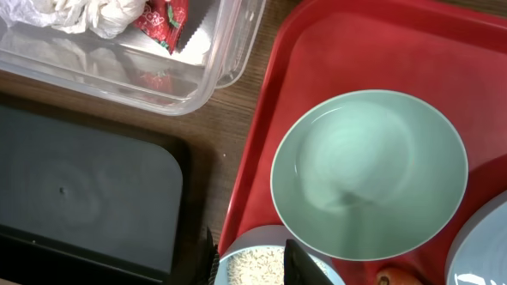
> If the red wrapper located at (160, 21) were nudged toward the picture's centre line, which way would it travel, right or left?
right
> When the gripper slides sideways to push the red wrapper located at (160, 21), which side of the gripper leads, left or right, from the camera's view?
left
